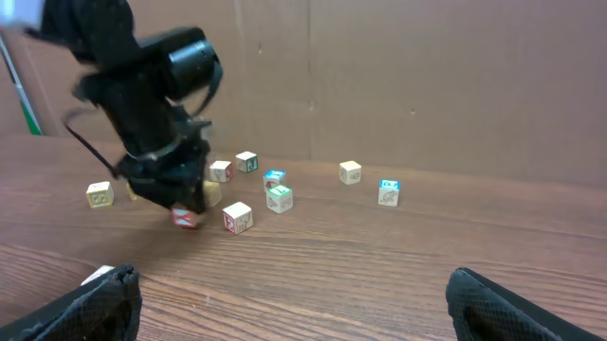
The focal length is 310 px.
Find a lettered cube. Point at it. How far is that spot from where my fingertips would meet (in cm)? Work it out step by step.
Where the fingertips would meet: at (300, 282), depth ≈ 9.5 cm
Lettered cube: at (100, 193), depth ≈ 49.1 cm
Forward = object depth - fingertip depth = 49.1 - 9.5 = 39.6 cm
Right of the fingertips ≈ -32.2 cm
Down from the fingertips ≈ 0.4 cm
Straight-line distance = sqrt(forward^2 + right^2 + down^2) = sqrt(39.6^2 + (-32.2)^2 + 0.4^2) = 51.0 cm
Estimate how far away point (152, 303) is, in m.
0.32
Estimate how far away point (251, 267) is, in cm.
36.3
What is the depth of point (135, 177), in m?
0.35
